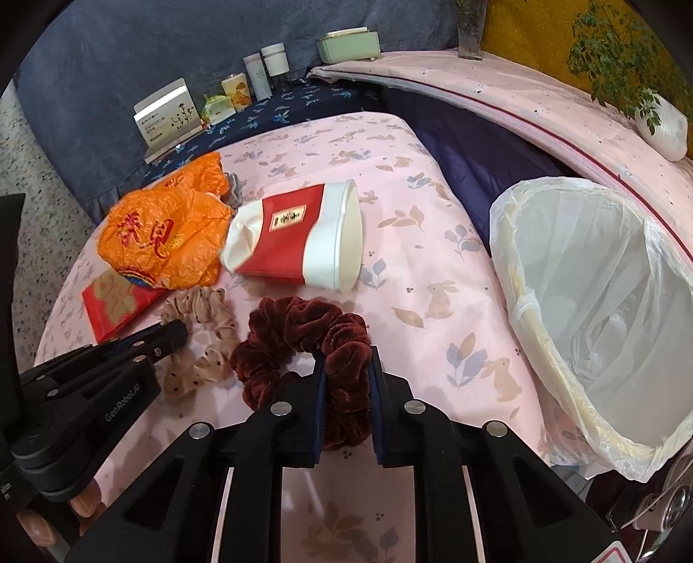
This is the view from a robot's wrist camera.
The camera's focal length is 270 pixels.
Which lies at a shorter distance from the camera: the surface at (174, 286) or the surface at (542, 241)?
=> The surface at (174, 286)
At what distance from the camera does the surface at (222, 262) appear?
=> 16.1cm
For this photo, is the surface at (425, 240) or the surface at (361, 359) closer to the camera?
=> The surface at (361, 359)
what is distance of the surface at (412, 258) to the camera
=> 16.7cm
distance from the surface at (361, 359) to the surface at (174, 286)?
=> 16.2cm
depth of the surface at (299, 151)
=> 30.0cm
